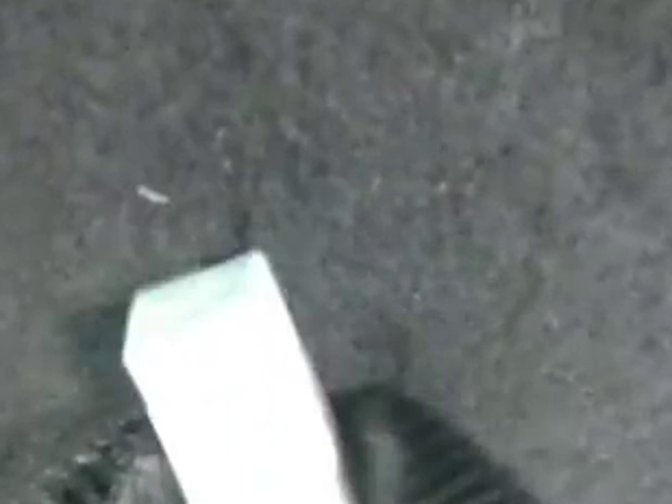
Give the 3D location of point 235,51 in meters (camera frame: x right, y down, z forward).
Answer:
(-0.011, -0.022, 0.106)

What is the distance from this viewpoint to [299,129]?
111mm

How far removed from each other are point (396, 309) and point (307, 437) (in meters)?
0.022

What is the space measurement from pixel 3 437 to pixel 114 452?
1.7 cm

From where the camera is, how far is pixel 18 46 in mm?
103

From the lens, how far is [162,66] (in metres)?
0.106

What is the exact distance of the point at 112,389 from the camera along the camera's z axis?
0.120 meters

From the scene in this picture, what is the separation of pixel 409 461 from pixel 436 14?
0.161 ft

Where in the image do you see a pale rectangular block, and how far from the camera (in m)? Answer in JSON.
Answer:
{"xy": [255, 489], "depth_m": 0.108}

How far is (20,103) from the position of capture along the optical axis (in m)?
0.105

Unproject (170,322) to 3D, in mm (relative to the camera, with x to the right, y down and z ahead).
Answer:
(-18, 8, 106)

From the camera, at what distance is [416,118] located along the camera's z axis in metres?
0.112

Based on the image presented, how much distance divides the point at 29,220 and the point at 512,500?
0.201ft

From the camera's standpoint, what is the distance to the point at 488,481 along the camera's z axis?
10.6cm

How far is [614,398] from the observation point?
0.427 feet
